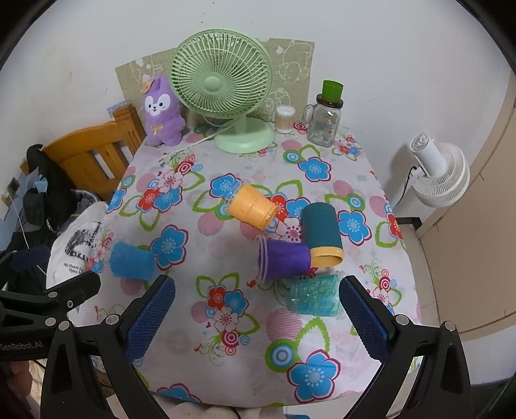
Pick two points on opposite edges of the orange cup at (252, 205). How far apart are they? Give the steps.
Real size ~ 6.0 cm
Edge pixels: (241, 221), (261, 193)
Size in pixels = sqrt((261 - 241)**2 + (221 - 193)**2) = 34 px
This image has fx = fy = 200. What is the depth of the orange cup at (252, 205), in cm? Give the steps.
Distance from the camera = focal length * real size / size in pixels = 200 * 6.0 / 34 = 35.3 cm
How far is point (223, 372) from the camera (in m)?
0.240
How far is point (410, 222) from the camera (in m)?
1.188
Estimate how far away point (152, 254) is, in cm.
32.3
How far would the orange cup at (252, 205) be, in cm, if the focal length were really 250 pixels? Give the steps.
Distance from the camera = focal length * real size / size in pixels = 250 * 6.0 / 34 = 44.1 cm
